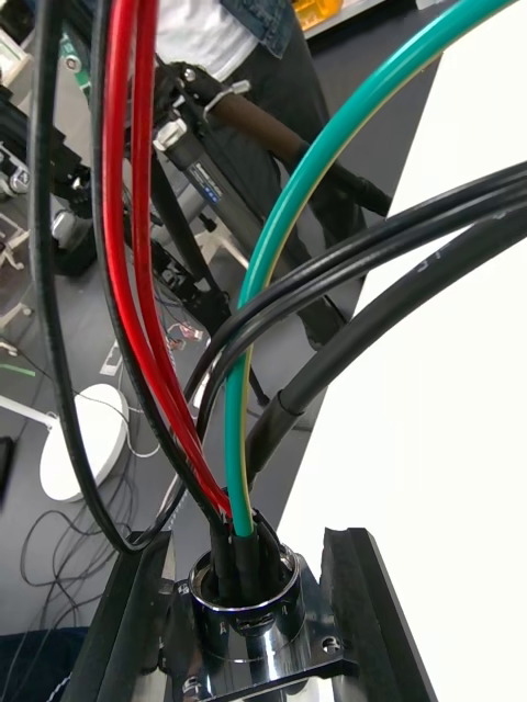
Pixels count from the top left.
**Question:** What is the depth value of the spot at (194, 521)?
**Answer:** 151.2 cm

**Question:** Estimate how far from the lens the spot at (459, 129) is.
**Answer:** 59.1 cm

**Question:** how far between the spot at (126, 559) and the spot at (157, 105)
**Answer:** 61.3 cm

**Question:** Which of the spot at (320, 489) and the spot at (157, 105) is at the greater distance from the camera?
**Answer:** The spot at (157, 105)

